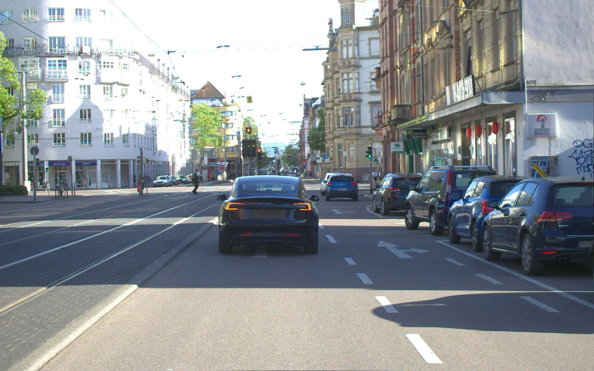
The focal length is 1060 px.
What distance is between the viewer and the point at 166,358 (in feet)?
30.1

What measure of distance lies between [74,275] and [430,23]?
46.2 metres

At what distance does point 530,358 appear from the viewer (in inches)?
364

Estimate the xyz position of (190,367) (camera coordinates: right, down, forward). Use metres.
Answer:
(-0.87, 1.52, 8.74)

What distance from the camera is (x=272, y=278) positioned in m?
15.5

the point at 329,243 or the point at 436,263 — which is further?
the point at 329,243

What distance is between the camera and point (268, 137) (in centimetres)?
7091

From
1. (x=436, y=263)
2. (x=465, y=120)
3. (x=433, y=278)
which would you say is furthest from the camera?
(x=465, y=120)

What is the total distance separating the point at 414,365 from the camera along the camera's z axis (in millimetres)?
8898

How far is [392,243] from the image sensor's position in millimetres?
22145

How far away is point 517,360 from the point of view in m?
9.07

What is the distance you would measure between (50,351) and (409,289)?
617cm

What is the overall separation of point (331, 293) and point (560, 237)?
12.2 feet

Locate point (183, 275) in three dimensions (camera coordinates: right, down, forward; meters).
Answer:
(-1.67, 1.40, 15.90)

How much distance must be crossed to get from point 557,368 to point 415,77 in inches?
2253

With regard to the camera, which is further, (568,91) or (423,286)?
(568,91)

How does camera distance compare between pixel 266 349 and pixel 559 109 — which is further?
pixel 559 109

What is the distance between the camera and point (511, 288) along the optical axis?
14.6 m

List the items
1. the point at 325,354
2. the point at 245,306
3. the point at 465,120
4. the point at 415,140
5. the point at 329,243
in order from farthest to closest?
the point at 415,140
the point at 465,120
the point at 329,243
the point at 245,306
the point at 325,354

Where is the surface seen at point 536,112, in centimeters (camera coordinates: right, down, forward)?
(785, -223, 3444)

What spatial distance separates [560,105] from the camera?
3456 cm

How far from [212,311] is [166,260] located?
5.85m

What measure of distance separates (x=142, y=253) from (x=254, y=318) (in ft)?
26.5
